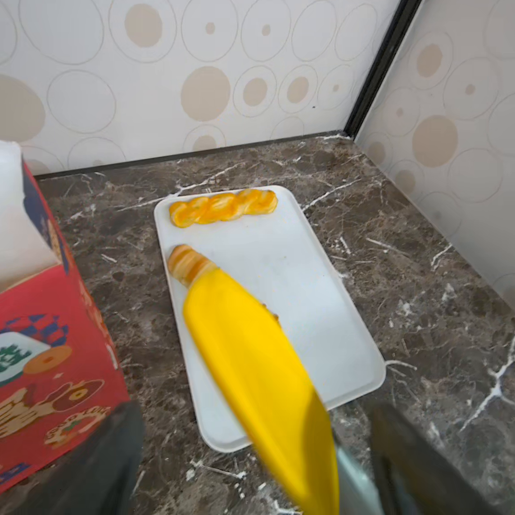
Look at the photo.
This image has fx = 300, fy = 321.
Determine the axial distance between the fingertips and the white tray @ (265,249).
40.0 centimeters from the fingertips.
Determine the left-right offset of the white tray from the fingertips.
From here, 1.9 centimeters to the right.
